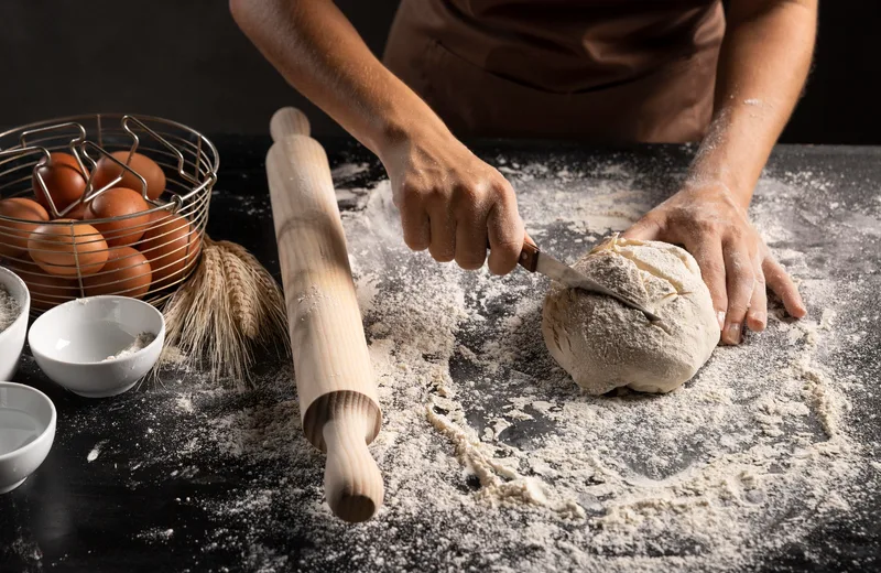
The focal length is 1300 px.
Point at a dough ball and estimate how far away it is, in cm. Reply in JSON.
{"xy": [626, 331], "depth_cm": 91.3}
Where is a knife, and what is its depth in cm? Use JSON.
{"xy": [572, 277], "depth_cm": 93.8}
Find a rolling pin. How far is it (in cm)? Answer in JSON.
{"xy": [323, 320], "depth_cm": 88.6}
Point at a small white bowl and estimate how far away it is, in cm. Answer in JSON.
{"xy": [97, 344], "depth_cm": 92.6}
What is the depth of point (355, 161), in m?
1.216
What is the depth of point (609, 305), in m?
0.927
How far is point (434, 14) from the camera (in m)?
1.237
